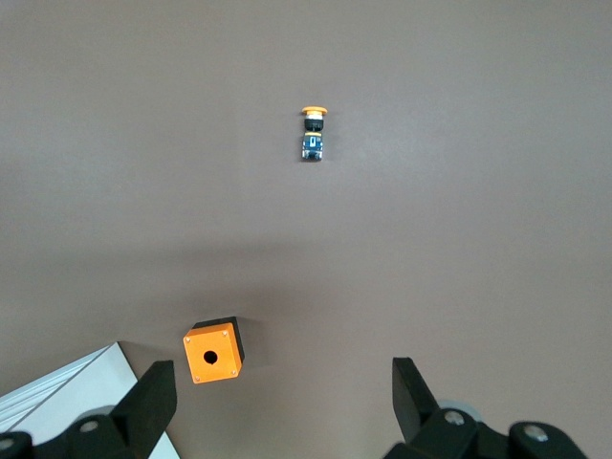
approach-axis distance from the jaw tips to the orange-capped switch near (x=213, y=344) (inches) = 15.3
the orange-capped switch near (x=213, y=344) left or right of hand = left
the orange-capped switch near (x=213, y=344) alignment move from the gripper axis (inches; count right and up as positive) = [-5.2, -6.4]
